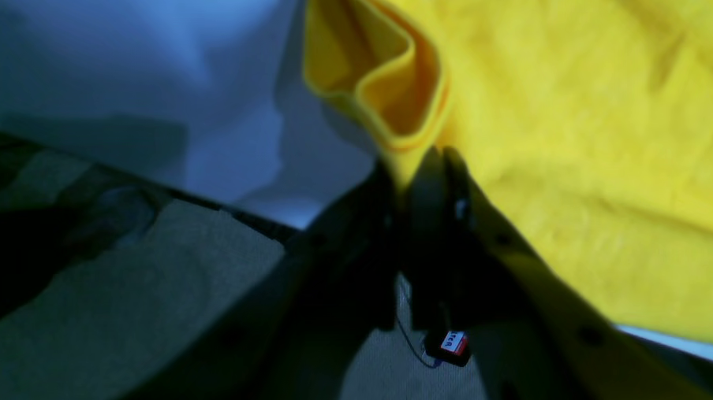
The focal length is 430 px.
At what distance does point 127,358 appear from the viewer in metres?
0.940

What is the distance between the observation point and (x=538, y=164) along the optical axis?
14.7cm

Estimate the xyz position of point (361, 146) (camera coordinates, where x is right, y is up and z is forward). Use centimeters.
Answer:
(0.2, 1.9, 15.5)

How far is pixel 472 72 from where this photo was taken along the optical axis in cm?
13.8

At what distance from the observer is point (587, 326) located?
6.1 centimetres

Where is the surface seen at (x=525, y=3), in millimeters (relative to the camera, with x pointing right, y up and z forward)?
(56, 66, 134)

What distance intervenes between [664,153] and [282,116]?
0.143 meters

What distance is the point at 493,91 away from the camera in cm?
14.0

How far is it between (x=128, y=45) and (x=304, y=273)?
0.115 metres

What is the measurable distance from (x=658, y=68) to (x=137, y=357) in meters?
1.031

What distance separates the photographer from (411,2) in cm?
13.2

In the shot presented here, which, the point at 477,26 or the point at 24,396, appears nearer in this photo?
the point at 477,26

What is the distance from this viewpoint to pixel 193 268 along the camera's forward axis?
890 mm

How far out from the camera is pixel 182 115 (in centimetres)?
15.4

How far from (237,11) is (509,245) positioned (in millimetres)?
116

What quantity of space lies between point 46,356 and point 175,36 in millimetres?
1033

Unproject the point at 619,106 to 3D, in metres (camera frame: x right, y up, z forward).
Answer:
(0.096, 0.034, 0.144)

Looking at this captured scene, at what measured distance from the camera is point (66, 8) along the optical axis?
146 millimetres

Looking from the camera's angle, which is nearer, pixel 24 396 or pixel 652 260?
pixel 652 260

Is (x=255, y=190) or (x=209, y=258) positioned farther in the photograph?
(x=209, y=258)

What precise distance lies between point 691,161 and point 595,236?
4.8cm
